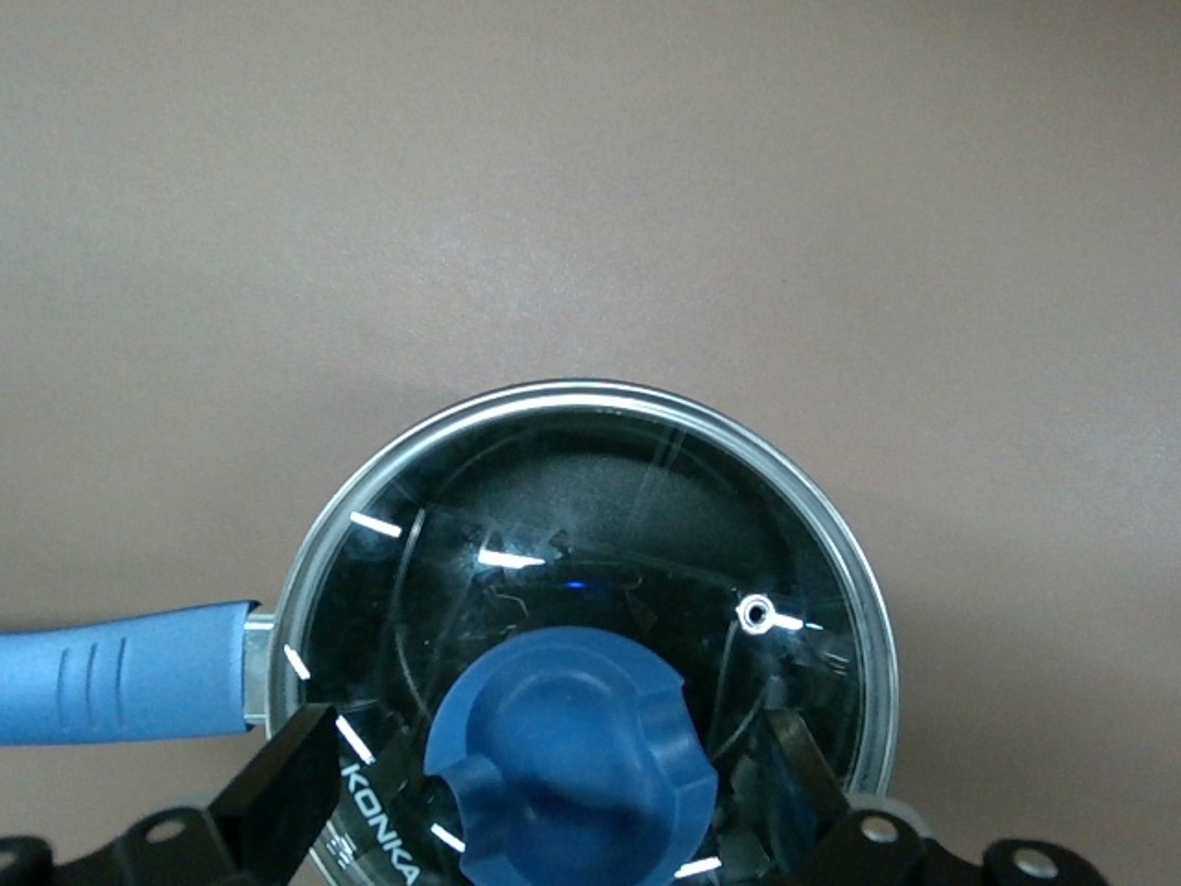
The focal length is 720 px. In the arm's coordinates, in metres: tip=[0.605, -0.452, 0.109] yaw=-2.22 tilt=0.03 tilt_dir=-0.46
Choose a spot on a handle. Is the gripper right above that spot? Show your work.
Handle: pixel (141, 678)
Spot straight below the gripper: (551, 721)
Gap right in the picture ~ -0.117 m
Gap up in the picture ~ -0.001 m
Picture right, in the arm's axes = (cos(yaw), sin(yaw)) = (cos(-2.22), sin(-2.22)) = (-0.605, -0.797)
Picture up, in the arm's axes = (-sin(yaw), cos(yaw)) = (0.797, -0.605)
Move = gap right * picture right + gap up * picture up = -0.117 * (-0.605, -0.797) + (-0.001) * (0.797, -0.605) = (0.070, 0.094) m
New position = tip + move = (0.605, -0.452) + (0.070, 0.094) = (0.675, -0.358) m
Distance to move = sqrt(0.070**2 + 0.094**2) = 0.117 m
Lined up (within 0.02 m)? 0.117 >= 0.02, so no
